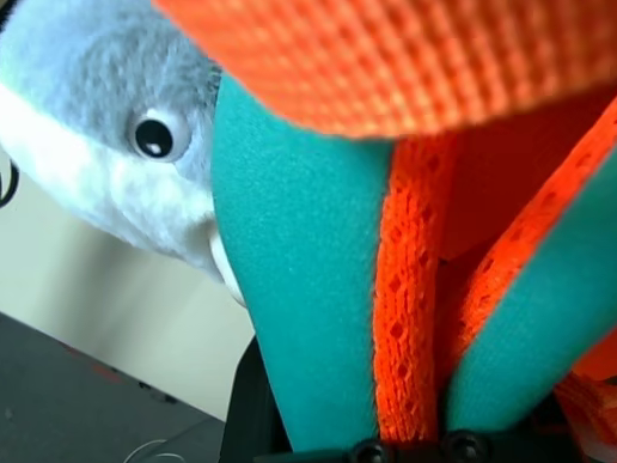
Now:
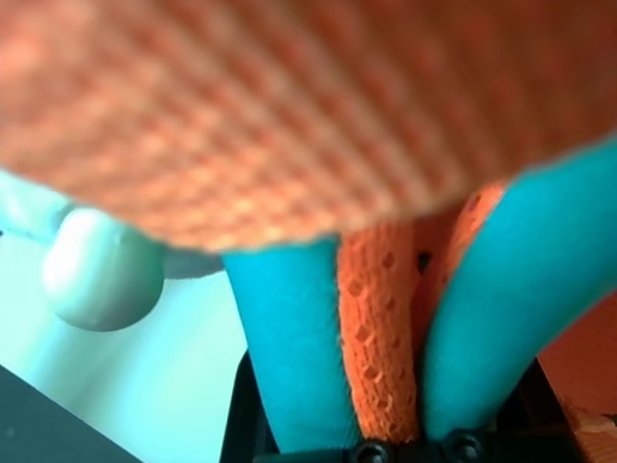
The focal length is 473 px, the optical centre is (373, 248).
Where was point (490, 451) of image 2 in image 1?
on the gripper
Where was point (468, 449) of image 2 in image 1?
on the gripper
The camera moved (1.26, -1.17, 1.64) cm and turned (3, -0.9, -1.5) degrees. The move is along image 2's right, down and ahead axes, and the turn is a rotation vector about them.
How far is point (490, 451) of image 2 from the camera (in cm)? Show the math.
In image 1: it moves with the camera, so can't triangulate
Estimated depth ~ 6.5 cm
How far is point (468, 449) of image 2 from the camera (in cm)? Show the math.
In image 1: it moves with the camera, so can't triangulate
Estimated depth ~ 6.6 cm
